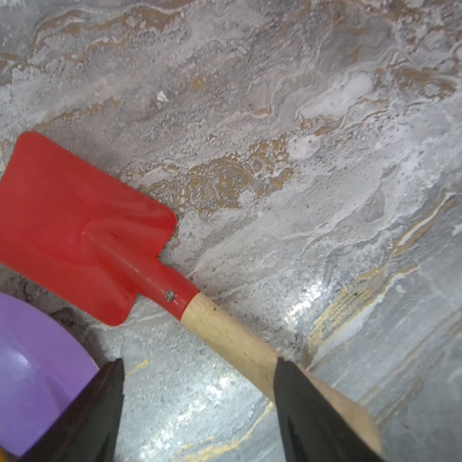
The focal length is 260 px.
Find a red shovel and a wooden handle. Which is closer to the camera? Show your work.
Red shovel: at (66, 225), depth ≈ 14.1 cm
Wooden handle: at (248, 353), depth ≈ 11.6 cm
Comparison: 11.6 < 14.1
Closer: wooden handle
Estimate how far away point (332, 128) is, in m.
0.138
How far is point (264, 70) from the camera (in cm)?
14.1
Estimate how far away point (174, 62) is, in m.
0.145
